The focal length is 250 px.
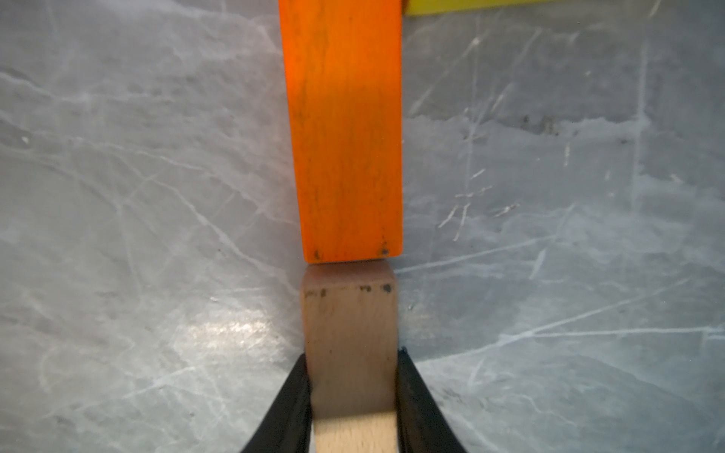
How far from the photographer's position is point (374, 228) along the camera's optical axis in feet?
0.236

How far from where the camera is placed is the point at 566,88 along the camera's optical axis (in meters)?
0.081

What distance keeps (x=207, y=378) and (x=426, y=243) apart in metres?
0.095

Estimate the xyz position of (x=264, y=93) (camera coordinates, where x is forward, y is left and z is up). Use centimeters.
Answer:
(7.6, 2.7, 3.6)

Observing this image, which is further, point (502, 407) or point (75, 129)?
point (502, 407)

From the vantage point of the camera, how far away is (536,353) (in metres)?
0.105

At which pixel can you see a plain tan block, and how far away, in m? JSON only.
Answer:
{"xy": [350, 325], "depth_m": 0.073}

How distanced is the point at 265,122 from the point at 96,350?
0.322 feet

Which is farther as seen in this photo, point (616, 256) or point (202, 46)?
point (616, 256)

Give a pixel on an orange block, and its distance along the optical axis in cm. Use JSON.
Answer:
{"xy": [344, 138], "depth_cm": 6.6}

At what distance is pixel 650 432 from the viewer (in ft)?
0.395

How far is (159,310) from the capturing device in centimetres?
9.0

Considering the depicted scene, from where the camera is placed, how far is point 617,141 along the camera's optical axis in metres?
0.087

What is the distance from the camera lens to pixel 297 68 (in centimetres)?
6.2

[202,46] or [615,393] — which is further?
[615,393]

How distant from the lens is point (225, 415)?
102mm

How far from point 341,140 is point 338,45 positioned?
0.067ft

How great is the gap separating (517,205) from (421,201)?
3.5 cm

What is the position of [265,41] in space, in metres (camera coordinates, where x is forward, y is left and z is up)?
(0.073, 0.026, 0.048)
